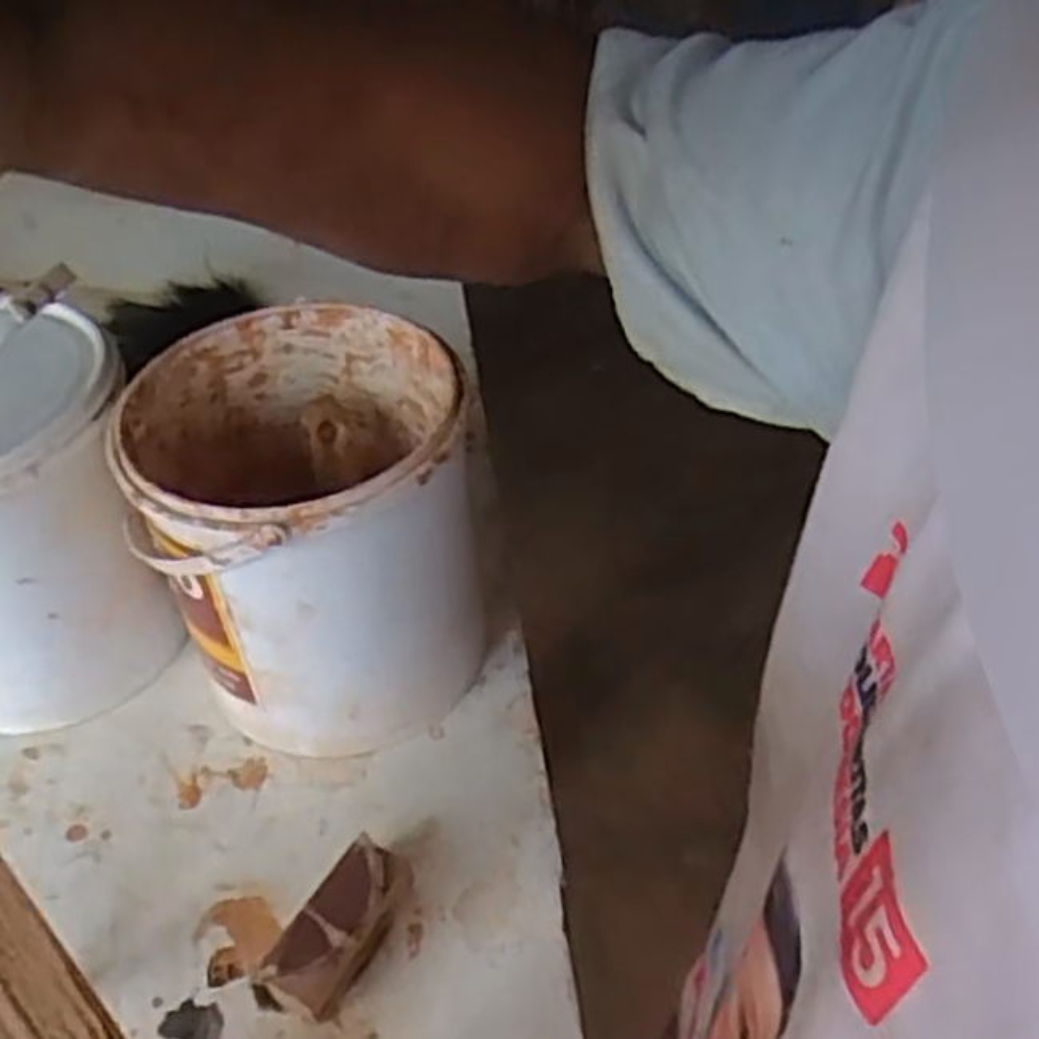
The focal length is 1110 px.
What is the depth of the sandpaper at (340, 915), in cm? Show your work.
Edges: (390, 851), (281, 1010)
Actual size ≈ 9.5 cm
Apparent size = sqrt((390 - 281)^2 + (1010 - 851)^2) = 193 px
Depth = focal length * actual size / apparent size = 1110 * 9.5 / 193 = 54.6 cm
